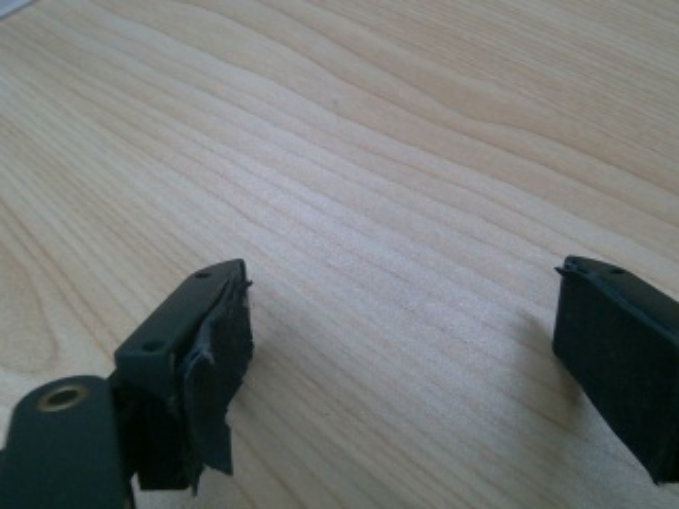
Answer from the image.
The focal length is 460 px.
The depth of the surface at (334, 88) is 15.1 cm.
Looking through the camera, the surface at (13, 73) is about 16.1 cm away.
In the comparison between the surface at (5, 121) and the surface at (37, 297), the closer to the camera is the surface at (37, 297).
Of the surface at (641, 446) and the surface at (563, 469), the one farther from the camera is the surface at (563, 469).
